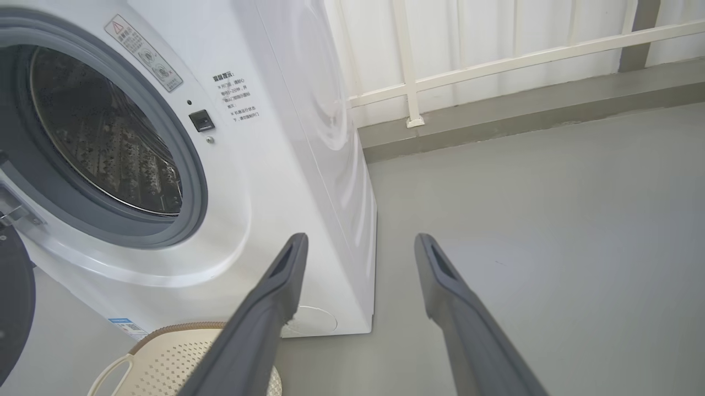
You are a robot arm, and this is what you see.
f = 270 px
<question>Please determine how far apart the point at 259,144 and the point at 532,262 are. Use m.</question>
<answer>0.554</answer>
<question>Looking at this photo, what's the depth of the point at 335,138 (m)?</question>
<answer>0.438</answer>
<question>what depth is the point at 206,233 at
Use m.</question>
<answer>0.410</answer>
<question>Identify whichever of the point at 532,262 and the point at 508,142 lies farther from the camera.</question>
<answer>point at 508,142</answer>
<question>From where the camera stands, is the point at 259,144 or the point at 505,31 closer?</question>
<answer>point at 259,144</answer>
<question>The point at 123,125 — depth (m)?</question>
<answer>0.596</answer>
